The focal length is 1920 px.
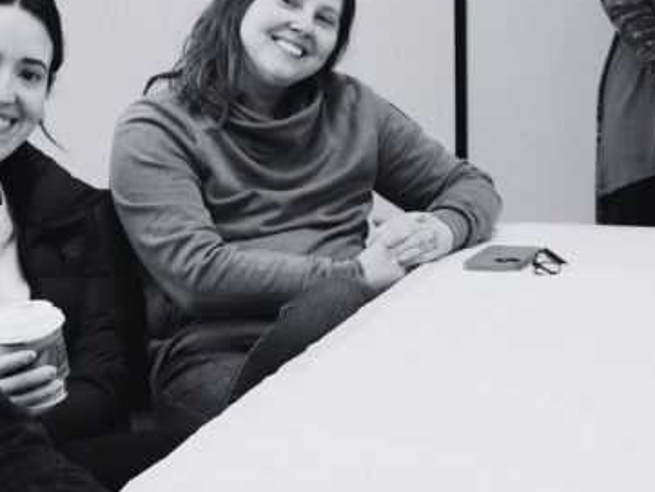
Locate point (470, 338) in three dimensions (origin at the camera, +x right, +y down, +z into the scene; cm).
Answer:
(18, 12, 243)

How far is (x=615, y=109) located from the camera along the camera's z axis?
4095 millimetres

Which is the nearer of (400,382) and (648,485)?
(648,485)

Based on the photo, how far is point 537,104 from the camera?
4872 mm

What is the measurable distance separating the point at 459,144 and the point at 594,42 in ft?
1.46

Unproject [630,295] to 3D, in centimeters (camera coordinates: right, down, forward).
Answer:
(42, 7, 267)

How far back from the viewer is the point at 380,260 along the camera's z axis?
2.99m

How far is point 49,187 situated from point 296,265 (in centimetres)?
43

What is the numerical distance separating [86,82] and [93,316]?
2446 millimetres

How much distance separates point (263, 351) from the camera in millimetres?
2808

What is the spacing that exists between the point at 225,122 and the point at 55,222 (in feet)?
1.50

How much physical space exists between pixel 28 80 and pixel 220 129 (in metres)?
0.45

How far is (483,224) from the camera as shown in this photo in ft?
10.6

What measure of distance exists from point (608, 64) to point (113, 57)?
59.8 inches

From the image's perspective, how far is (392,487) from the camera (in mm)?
1753

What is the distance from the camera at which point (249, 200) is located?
313 cm

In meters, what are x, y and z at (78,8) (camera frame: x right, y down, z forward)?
(-0.66, -0.63, 5.14)

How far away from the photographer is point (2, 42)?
2.71m

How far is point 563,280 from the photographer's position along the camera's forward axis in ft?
9.29
